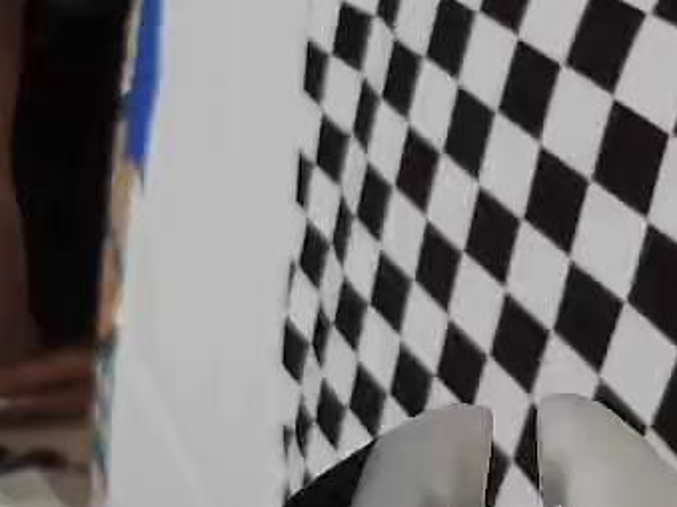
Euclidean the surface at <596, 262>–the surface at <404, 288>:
88 millimeters.
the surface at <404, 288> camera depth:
318 millimeters.
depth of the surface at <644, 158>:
222 millimeters.
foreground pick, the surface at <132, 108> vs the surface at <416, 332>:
The surface at <416, 332>.
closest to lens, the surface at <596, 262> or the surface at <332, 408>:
The surface at <596, 262>.
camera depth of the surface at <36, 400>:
1261 millimeters.
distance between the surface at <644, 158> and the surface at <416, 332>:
110 millimeters.
